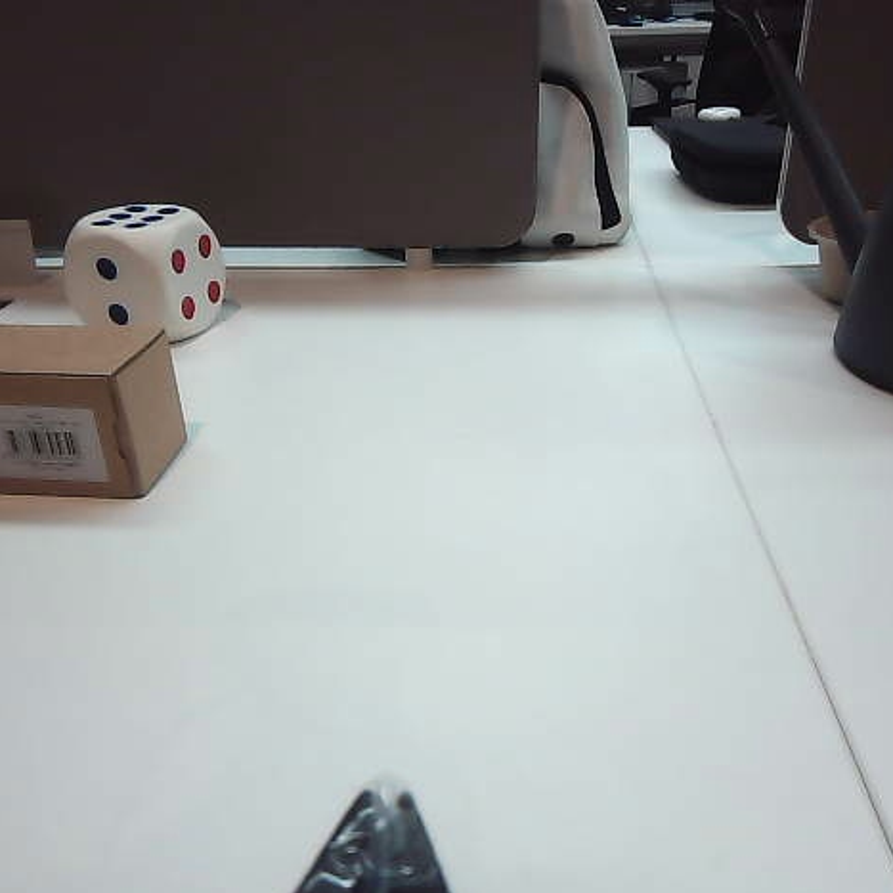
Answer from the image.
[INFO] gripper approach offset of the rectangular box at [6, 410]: 304 millimeters
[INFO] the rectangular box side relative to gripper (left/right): left
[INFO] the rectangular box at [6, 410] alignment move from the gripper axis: left: 219 millimeters and down: 120 millimeters
